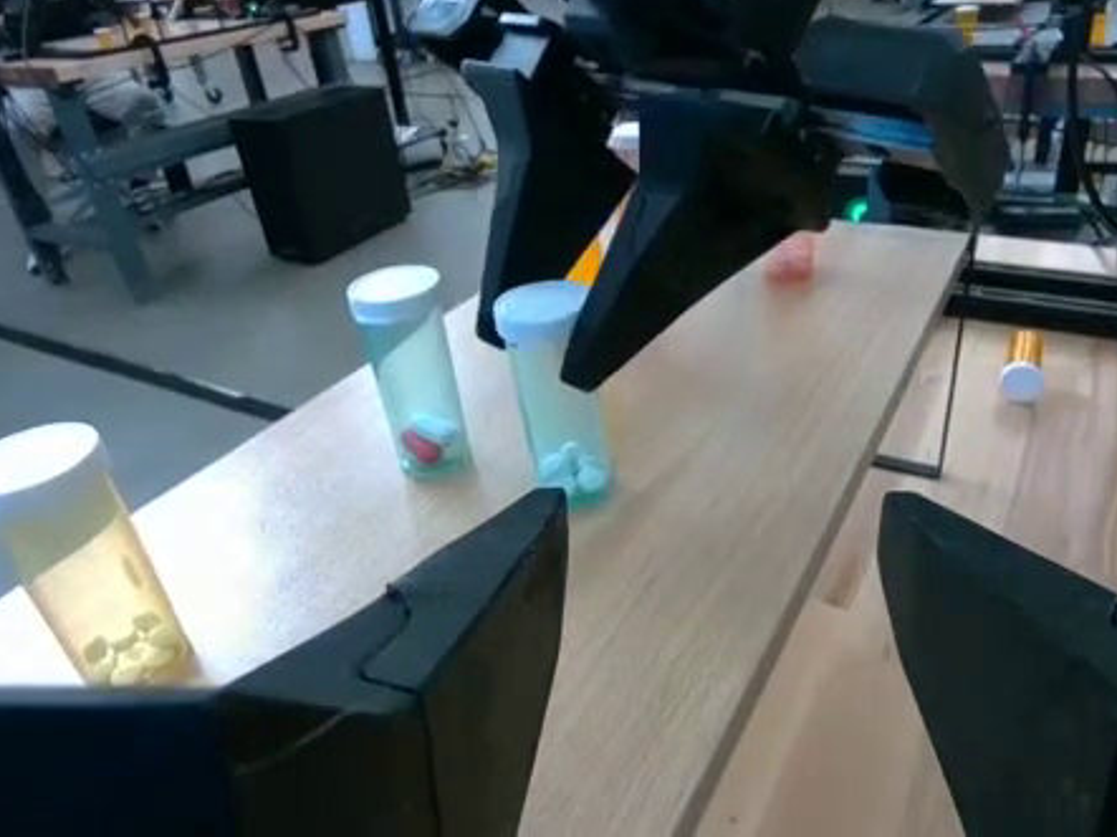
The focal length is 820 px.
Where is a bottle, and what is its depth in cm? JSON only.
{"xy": [392, 302], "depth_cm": 23.0}
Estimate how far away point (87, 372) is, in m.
2.586
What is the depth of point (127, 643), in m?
0.183
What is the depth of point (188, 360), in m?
2.601
